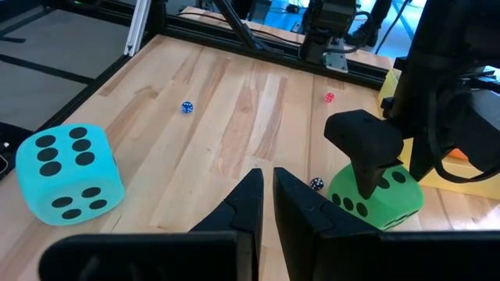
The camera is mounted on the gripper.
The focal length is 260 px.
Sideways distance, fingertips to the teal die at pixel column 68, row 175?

Left: 17.9cm

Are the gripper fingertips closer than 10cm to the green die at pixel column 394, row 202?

No

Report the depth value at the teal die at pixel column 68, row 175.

About 23.6cm

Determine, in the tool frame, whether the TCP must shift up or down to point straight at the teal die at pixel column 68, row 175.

Down

